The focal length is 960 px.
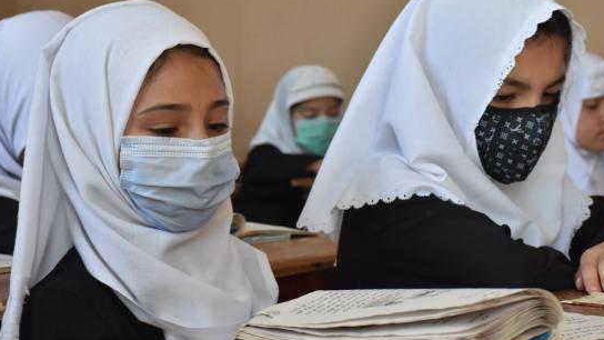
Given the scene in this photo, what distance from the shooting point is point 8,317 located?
1692mm

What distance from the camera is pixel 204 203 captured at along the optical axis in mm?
1937

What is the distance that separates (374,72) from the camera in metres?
2.11

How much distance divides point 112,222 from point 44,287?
18 centimetres

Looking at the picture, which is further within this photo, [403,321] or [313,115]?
[313,115]

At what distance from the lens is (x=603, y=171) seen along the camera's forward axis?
5.25 m

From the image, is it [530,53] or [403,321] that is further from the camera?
[530,53]

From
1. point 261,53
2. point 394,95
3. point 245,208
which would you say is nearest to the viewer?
point 394,95

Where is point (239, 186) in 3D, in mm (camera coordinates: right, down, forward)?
(-355, 91, 5417)

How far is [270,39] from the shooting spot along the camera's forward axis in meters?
6.18

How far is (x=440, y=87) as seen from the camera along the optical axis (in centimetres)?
210

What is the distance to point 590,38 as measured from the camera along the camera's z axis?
5.41 meters

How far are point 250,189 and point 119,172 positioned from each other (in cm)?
340

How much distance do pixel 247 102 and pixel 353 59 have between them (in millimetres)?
768

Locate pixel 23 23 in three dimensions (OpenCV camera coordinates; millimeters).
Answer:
(-959, -503, 3302)

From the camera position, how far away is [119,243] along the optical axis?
6.05ft

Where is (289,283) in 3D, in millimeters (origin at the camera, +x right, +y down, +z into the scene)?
(-33, 293, 2467)

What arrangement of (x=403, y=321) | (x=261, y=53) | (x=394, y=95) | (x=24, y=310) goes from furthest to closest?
(x=261, y=53)
(x=394, y=95)
(x=24, y=310)
(x=403, y=321)

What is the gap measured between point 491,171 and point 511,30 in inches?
12.1

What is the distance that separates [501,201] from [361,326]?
987 mm

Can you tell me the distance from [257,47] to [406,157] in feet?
14.0

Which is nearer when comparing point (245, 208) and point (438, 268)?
point (438, 268)

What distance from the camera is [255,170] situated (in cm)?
537
